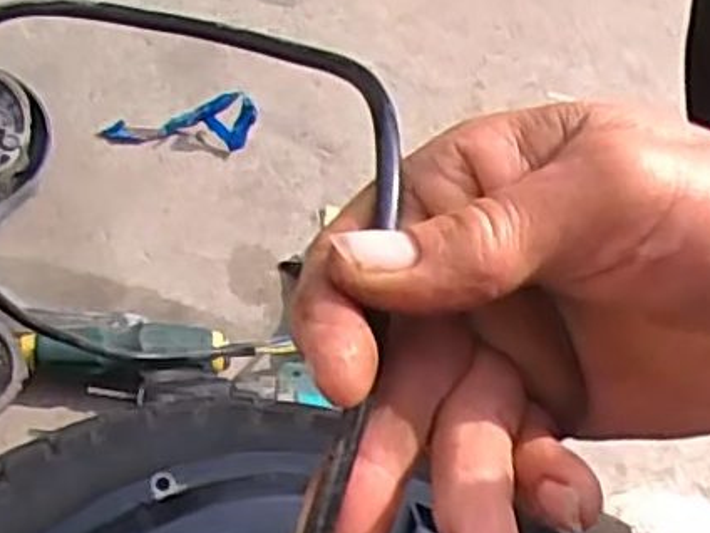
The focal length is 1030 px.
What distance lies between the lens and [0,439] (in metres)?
0.572

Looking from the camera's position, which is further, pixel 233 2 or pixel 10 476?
pixel 233 2

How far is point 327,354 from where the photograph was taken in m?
0.200

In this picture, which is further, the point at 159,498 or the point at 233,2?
the point at 233,2

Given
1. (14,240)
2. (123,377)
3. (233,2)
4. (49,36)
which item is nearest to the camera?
(123,377)

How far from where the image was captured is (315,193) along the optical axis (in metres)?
0.709

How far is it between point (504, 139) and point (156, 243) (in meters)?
0.463

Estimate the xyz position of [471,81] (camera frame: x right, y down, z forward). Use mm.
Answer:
(94, -150, 836)

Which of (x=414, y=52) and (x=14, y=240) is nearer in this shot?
(x=14, y=240)

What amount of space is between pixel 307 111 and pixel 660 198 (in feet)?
1.797

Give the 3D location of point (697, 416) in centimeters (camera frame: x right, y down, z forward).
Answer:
(8.0, 3.5, 25.0)

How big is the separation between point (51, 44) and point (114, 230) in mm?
156

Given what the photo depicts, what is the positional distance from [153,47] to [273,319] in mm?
231

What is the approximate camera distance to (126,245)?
656mm

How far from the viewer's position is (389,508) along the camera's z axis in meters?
0.216

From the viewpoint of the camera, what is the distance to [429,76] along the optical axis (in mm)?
821

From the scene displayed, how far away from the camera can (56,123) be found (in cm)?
67.4

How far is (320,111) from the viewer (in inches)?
29.24

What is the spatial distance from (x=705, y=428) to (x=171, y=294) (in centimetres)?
43.7

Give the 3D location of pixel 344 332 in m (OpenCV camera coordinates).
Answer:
(-0.002, 0.013, 0.203)

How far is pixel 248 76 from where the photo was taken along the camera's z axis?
2.437 ft

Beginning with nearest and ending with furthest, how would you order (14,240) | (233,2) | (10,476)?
1. (10,476)
2. (14,240)
3. (233,2)

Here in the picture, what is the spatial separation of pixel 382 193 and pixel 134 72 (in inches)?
20.82
